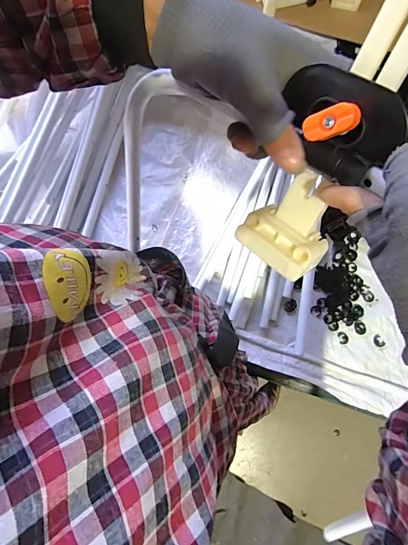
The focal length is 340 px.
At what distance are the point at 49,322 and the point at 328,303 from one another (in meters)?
0.54

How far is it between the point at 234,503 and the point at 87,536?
128.5cm

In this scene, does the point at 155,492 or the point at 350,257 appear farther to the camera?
the point at 350,257

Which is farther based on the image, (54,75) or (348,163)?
(54,75)

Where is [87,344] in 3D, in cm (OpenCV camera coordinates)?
(-6.2, 3.8, 18.9)

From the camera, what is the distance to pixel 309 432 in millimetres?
1253

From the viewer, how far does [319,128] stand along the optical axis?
0.620ft

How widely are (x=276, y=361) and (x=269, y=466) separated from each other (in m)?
0.84

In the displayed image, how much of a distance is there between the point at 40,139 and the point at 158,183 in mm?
222

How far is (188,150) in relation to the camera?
693 mm

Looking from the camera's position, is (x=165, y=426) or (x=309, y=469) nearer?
(x=165, y=426)

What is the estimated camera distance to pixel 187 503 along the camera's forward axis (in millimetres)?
181

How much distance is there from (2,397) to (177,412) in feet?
0.28

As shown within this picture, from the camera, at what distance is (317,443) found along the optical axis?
124.1cm

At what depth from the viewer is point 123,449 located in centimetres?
16.2

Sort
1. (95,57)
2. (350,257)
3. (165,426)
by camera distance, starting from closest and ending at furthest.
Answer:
(165,426)
(95,57)
(350,257)

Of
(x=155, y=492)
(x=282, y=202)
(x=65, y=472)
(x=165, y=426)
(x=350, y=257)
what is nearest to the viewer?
(x=65, y=472)

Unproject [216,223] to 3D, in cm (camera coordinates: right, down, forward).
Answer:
(2.4, -9.5, 65.0)

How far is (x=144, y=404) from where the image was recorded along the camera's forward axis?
0.18 meters

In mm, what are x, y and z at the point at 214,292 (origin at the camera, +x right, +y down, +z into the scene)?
(21, 36, 629)

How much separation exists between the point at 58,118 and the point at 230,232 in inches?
14.89

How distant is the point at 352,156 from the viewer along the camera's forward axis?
0.19 metres

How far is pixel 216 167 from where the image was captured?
68.4 cm
